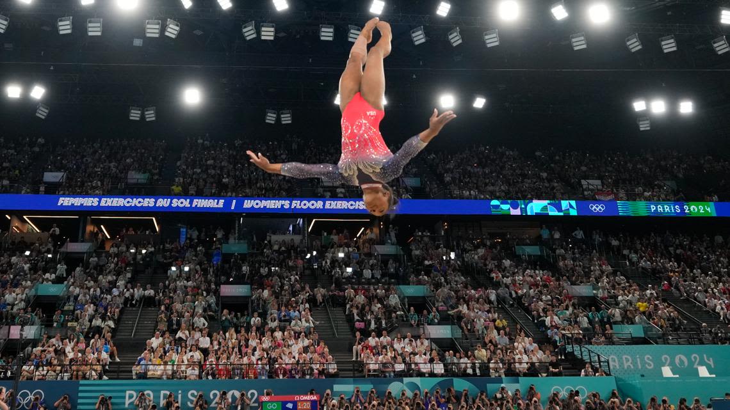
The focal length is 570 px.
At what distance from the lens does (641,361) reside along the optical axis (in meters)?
16.5

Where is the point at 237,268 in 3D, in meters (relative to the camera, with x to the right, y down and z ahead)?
(-4.58, 2.28, 20.66)

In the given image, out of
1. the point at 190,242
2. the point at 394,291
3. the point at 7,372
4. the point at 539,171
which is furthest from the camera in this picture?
the point at 539,171

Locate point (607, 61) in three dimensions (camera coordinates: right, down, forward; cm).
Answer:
(1051, -625, 2488)

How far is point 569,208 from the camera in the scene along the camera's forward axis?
2497cm

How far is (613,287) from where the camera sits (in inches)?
824

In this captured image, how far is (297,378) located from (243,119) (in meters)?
19.0

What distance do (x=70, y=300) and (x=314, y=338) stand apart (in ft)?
26.0

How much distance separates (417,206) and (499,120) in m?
9.84

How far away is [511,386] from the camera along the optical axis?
14.5m

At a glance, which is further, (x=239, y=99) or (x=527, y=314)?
(x=239, y=99)

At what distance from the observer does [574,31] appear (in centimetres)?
2116

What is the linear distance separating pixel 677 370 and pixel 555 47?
13367mm

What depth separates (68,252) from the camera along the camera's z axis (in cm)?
2147

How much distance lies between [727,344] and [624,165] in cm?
1375

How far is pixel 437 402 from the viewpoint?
44.9 ft

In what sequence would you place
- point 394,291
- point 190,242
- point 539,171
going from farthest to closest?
1. point 539,171
2. point 190,242
3. point 394,291

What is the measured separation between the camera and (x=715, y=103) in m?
28.5

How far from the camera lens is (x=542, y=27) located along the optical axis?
19875 mm

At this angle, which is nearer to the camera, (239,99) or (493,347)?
(493,347)

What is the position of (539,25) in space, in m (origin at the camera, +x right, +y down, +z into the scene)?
(6.04, -6.21, 19.88)

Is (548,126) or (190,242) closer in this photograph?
(190,242)

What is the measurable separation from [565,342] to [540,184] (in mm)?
11097
